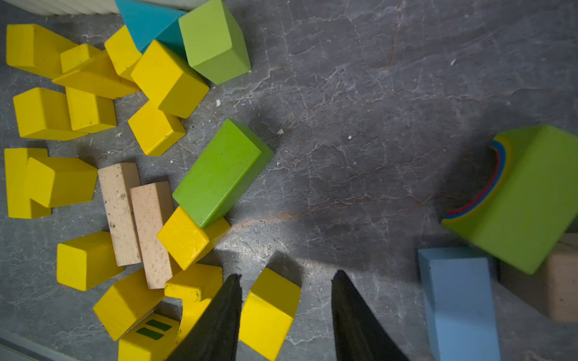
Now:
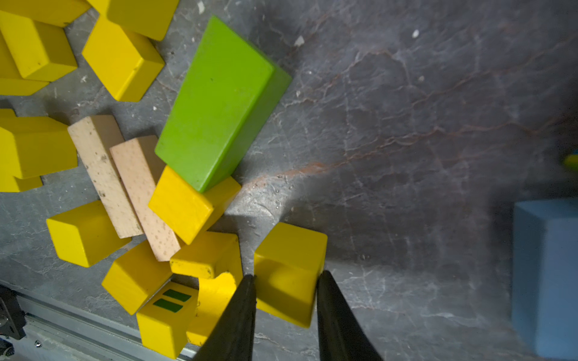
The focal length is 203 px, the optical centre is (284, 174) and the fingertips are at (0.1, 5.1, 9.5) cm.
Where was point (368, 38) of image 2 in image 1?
[322, 136]
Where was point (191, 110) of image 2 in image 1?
[205, 170]
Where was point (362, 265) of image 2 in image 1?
[320, 297]
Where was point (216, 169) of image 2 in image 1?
[216, 212]
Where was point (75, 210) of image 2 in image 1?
[83, 238]
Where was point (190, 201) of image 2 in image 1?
[192, 234]
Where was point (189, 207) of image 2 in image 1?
[190, 239]
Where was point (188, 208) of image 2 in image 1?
[189, 239]
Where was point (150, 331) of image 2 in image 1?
[130, 356]
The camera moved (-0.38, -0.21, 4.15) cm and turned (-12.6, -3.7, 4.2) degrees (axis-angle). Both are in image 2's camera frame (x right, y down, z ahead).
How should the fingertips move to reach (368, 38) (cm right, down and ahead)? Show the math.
Match in image 1: (322, 136)
Lens distortion: small, but non-square pixels can throw off triangulation
Estimated depth ≈ 8.6 cm
Right of the camera ≈ 3.6 cm
Down from the camera ≈ -5.4 cm
Offset = (right, down, depth) - fingertips = (3.6, -5.4, 8.6) - (0.1, 5.1, 9.5) = (3.5, -10.5, -0.9) cm
Would closing now pinch that exact spot? no
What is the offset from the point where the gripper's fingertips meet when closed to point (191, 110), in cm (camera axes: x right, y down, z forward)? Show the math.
Match in image 1: (205, 170)
Lens distortion: small
With the camera's turn undone = (205, 170) rotated by (12.6, 3.7, -4.2) degrees = (216, 130)
Disparity in x = 216 - 191 = 25 px
Pixels from centre = 216 - 284 = -68 px
Depth = (focal length * move right - pixels from centre * move ahead) / disparity = (203 * (-0.38) - (-68) * 4.15) / 25 = (-77.14 - (-282.2)) / 25 = 205.06 / 25 = 8.2 cm
Right of the camera ≈ -3.7 cm
Down from the camera ≈ -2.4 cm
Offset = (right, down, depth) - fingertips = (-3.7, -2.4, 8.2) - (0.1, 5.1, 9.5) = (-3.8, -7.5, -1.3) cm
Would closing now pinch that exact spot? no
